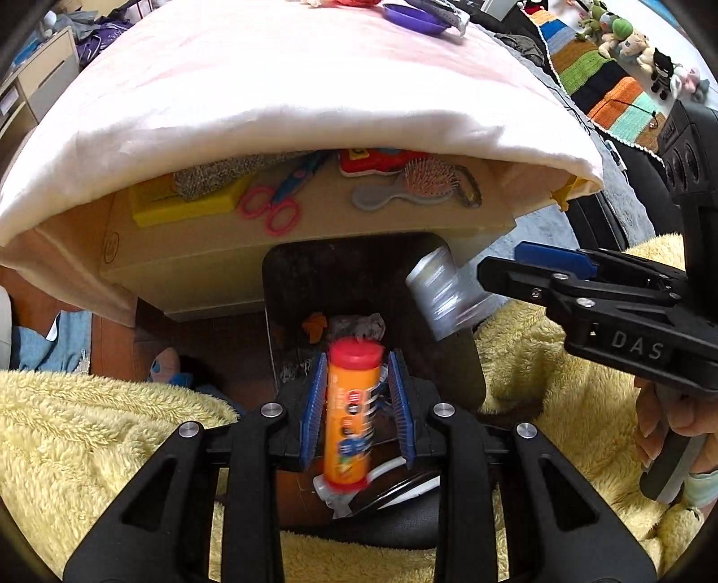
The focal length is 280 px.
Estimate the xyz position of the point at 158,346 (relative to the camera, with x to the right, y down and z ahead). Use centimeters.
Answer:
(-35.5, 10.2, 38.7)

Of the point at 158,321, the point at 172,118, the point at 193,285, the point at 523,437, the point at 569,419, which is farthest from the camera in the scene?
the point at 158,321

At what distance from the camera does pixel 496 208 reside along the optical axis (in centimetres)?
32.2

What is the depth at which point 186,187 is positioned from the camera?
0.640 ft

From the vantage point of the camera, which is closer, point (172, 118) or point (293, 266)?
point (172, 118)

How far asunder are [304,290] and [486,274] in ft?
0.558

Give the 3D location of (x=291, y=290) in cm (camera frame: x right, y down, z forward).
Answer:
(-6.2, 0.1, 24.7)

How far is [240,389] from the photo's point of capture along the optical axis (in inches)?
15.72

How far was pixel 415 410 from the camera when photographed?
0.080m

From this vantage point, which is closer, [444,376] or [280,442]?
[280,442]

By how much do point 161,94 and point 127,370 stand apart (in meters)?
0.491

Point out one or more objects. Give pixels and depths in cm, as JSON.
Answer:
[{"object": "orange tube", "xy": [350, 425], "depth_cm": 10.0}, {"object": "dark bin", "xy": [287, 287], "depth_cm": 24.6}]

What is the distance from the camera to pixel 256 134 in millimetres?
109

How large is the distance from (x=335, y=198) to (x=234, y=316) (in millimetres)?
286

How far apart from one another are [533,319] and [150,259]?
436 millimetres

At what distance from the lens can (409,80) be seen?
0.405 feet

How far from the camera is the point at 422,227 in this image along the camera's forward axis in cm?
28.6

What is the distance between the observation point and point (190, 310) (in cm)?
37.9
